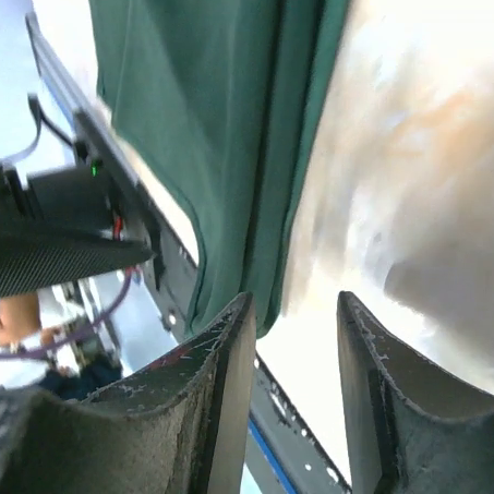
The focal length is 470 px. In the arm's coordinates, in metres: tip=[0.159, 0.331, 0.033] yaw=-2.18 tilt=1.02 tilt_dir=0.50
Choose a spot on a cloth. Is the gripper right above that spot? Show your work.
Cloth: pixel (217, 40)
Spot straight below the gripper: (351, 278)
Gap right in the picture ≈ -0.076 m
Gap up in the picture ≈ 0.070 m
Picture right, in the arm's axes = (cos(yaw), sin(yaw)) = (cos(-2.18), sin(-2.18)) = (-0.572, -0.820)
Picture up, in the arm's axes = (-sin(yaw), cos(yaw)) = (0.820, -0.572)
Move = gap right × picture right + gap up × picture up = -0.076 × (-0.572, -0.820) + 0.070 × (0.820, -0.572) = (0.101, 0.022) m
New position = tip + move = (0.159, 0.331) + (0.101, 0.022) = (0.260, 0.353) m
Distance to move = √(0.101² + 0.022²) = 0.103 m
Lined up (within 0.02 m)? 0.103 ≥ 0.02, so no
